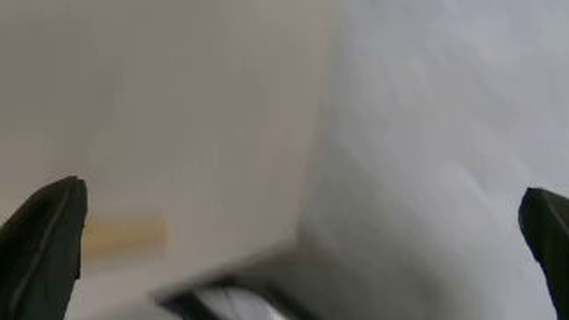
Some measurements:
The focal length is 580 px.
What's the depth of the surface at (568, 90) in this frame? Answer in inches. around 27.1 inches
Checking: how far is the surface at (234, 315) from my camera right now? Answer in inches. around 20.0 inches
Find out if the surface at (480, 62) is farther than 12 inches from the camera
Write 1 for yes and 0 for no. 1
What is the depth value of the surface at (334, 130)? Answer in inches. around 29.1 inches
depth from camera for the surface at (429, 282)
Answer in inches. around 27.8 inches
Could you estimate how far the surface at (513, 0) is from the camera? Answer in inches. around 27.8 inches
